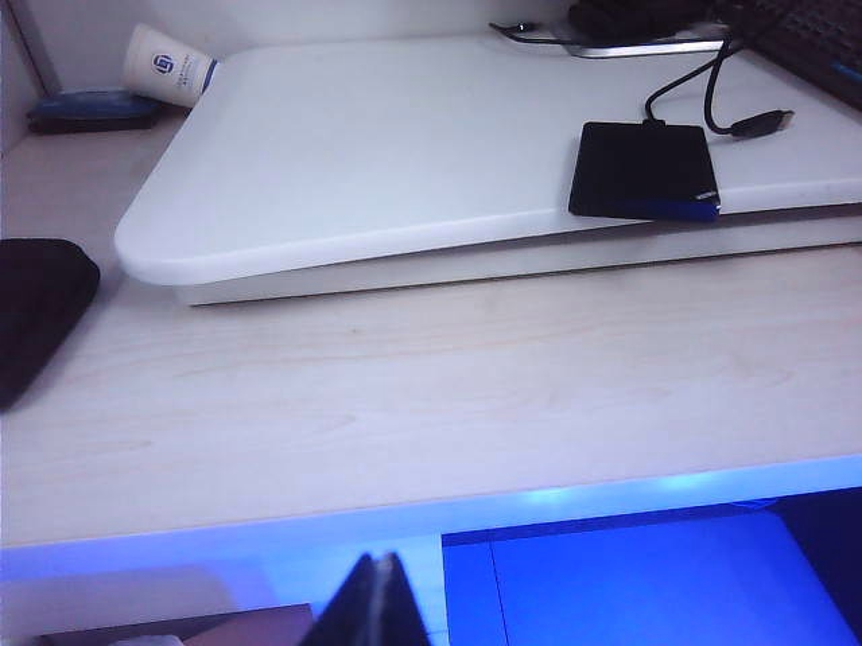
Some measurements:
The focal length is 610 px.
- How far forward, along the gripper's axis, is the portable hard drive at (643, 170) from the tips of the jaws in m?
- About 0.293m.
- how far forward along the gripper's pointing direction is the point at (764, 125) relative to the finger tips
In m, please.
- About 0.371m.
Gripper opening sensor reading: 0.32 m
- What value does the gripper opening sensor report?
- 0.32 m
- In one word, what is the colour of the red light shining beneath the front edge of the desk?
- Blue
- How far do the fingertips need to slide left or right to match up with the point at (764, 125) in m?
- 0.225m right.
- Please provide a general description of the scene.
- A pale wood-grained desk holds a white board with rounded corners, on which a flat black device with a cable rests. A paper cup and other dark objects are located around the board. Blue light illuminates the area beneath the front edge of the desk.
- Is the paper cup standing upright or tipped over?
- Tipped over, leaning on its side
